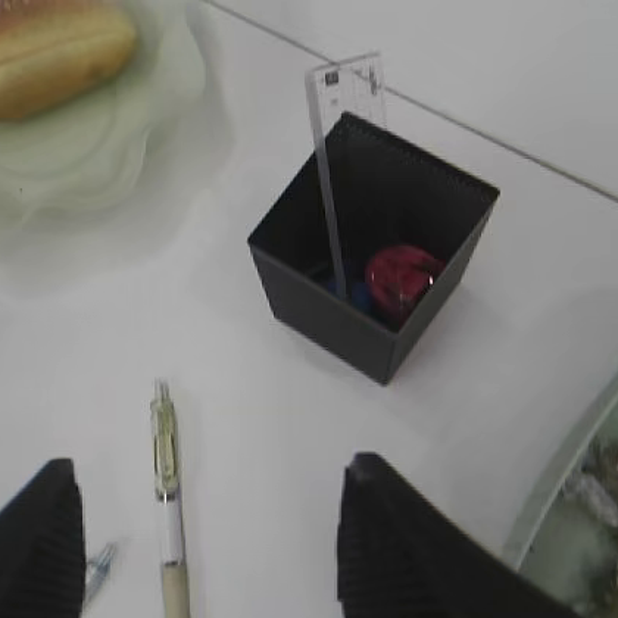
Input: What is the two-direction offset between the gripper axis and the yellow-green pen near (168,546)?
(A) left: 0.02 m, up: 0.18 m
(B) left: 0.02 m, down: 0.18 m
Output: B
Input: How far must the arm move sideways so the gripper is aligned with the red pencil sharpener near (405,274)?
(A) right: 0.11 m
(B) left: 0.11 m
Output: A
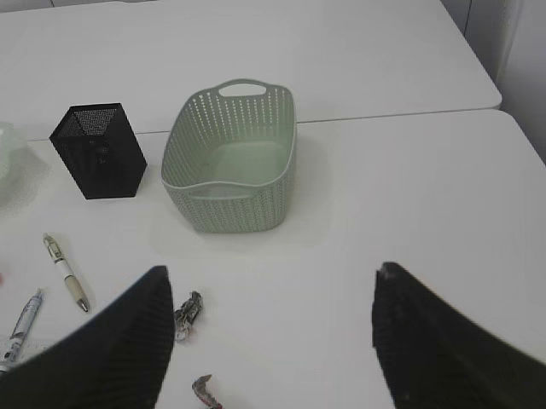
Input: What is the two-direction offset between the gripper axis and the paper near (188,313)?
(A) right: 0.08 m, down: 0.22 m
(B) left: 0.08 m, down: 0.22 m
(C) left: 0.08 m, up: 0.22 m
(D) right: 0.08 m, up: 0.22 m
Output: B
